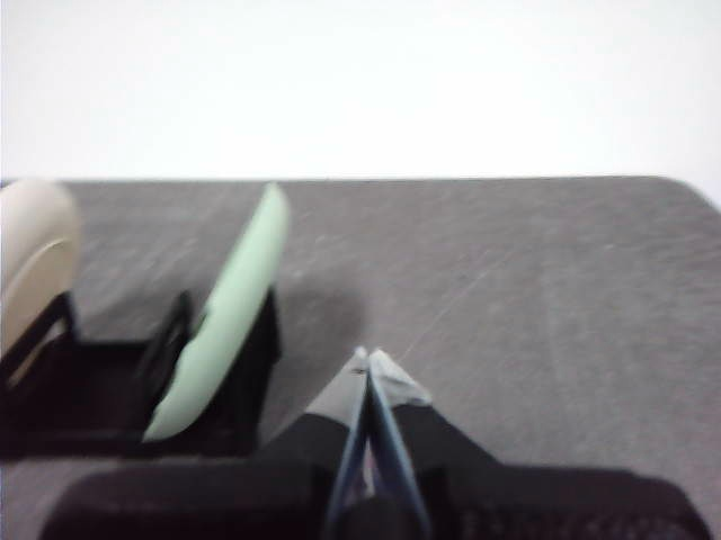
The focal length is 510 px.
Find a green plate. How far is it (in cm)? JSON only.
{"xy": [220, 326], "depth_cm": 28.4}
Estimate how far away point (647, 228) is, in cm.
65.5
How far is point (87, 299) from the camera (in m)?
0.55
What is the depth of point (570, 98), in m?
0.75
